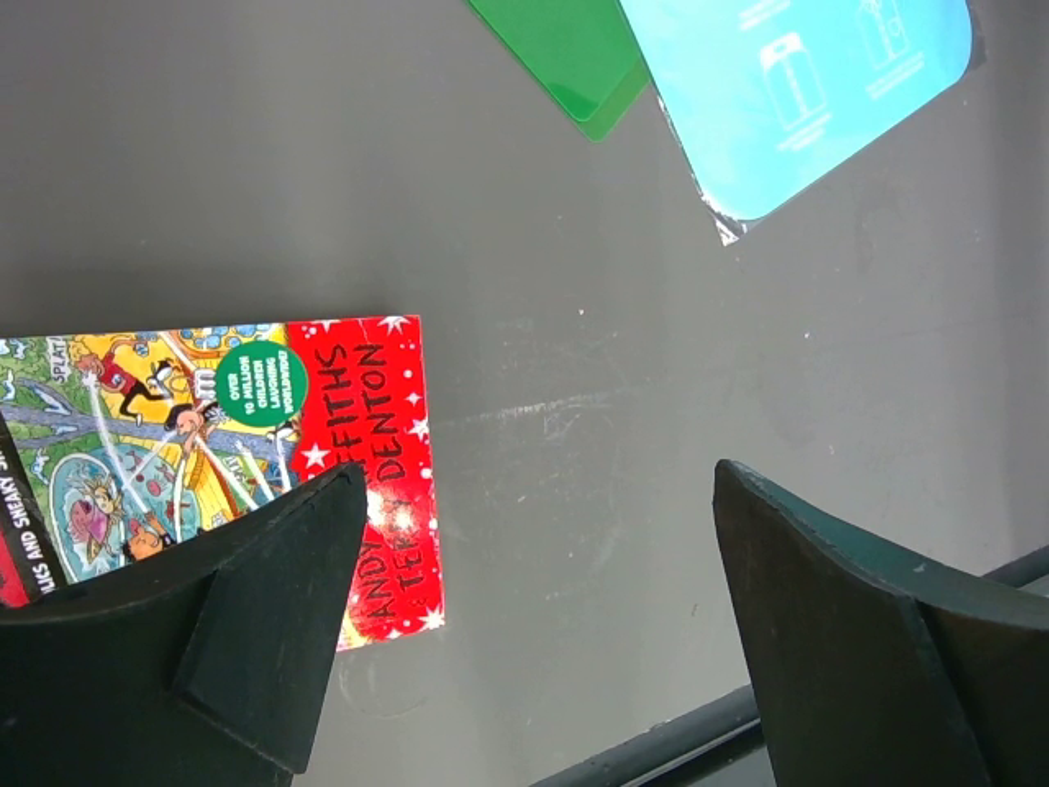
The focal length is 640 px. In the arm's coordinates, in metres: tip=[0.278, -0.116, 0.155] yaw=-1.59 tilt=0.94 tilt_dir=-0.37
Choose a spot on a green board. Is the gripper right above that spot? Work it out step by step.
Green board: at (577, 45)
Where the gripper would land: (416, 441)
Offset right in the picture ≈ 0.080 m
Offset up in the picture ≈ 0.182 m
Picture right, in the arm's axes = (cos(yaw), sin(yaw)) = (cos(-1.59), sin(-1.59)) = (-0.019, -1.000)
Picture up, in the arm's axes = (-sin(yaw), cos(yaw)) = (1.000, -0.019)
Move = offset right · picture right + offset up · picture up = 0.080 · (-0.019, -1.000) + 0.182 · (1.000, -0.019) = (0.180, -0.083) m
New position = tip + move = (0.278, -0.116) + (0.180, -0.083) = (0.458, -0.199) m
Distance to move = √(0.180² + (-0.083)²) = 0.198 m
Lined up (within 0.02 m)? 0.198 ≥ 0.02, so no
